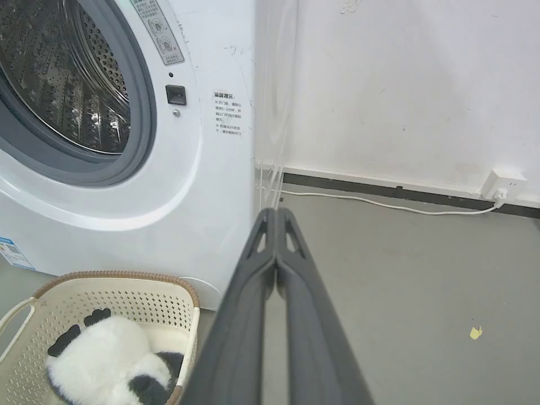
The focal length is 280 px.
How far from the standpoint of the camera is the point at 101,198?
0.456 m

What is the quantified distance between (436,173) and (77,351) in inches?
39.23

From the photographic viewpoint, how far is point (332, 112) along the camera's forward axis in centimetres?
79.9

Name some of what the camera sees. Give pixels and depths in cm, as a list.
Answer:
- cream basket (97, 292): 52.3 cm
- white washing machine (181, 186): 40.0 cm
- black-and-white panda plush (108, 368): 41.5 cm

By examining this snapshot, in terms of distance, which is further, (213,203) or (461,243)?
(461,243)

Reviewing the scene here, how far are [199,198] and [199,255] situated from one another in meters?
0.128

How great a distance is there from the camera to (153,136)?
0.365 metres

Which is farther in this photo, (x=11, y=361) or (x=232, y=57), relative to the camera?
(x=11, y=361)

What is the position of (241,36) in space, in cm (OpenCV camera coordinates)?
(-2.7, -15.5, 25.1)

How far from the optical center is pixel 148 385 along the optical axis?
41.9 cm

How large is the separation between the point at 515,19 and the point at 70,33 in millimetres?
985

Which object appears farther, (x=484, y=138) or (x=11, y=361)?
(x=484, y=138)

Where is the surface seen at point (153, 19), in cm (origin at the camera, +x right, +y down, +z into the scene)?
(-11.9, -18.7, 27.2)

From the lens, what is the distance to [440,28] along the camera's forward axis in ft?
2.090

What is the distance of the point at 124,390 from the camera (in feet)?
1.339

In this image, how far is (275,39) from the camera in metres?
0.352

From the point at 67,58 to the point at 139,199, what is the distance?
37.6 centimetres

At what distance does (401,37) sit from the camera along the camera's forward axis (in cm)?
66.1
